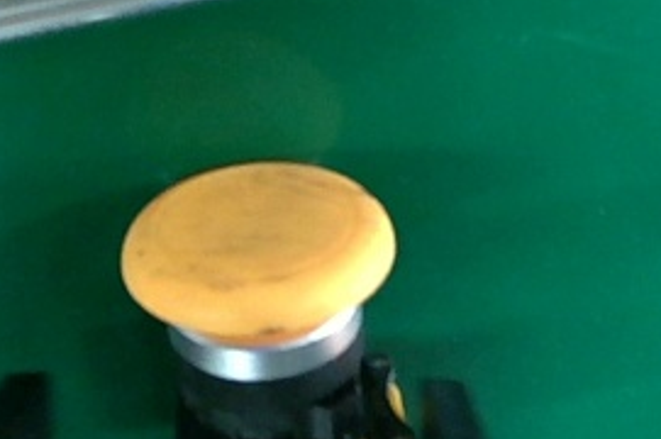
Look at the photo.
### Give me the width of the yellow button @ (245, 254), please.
Looks like 3.9 centimetres.

